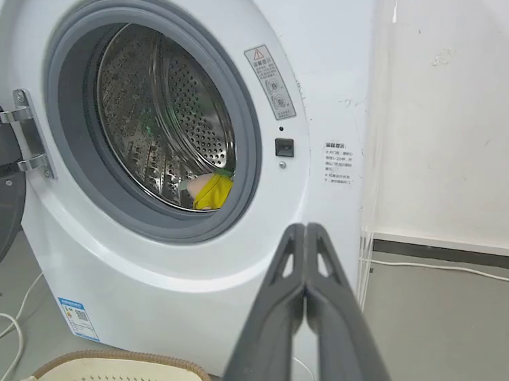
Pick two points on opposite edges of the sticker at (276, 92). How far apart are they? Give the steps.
Physical size ~ 8.1 cm
Endpoints: (254, 48), (288, 117)
Size in the image = sqrt((288 - 254)**2 + (117 - 48)**2) = 77 px
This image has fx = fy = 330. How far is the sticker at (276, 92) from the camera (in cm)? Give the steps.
Depth = focal length * physical size / size in the image = 330 * 8.1 / 77 = 34.7 cm
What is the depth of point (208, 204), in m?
0.66
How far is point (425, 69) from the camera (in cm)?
76.3
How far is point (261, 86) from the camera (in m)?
0.37
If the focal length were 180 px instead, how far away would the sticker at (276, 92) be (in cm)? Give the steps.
Depth = focal length * physical size / size in the image = 180 * 8.1 / 77 = 18.9 cm
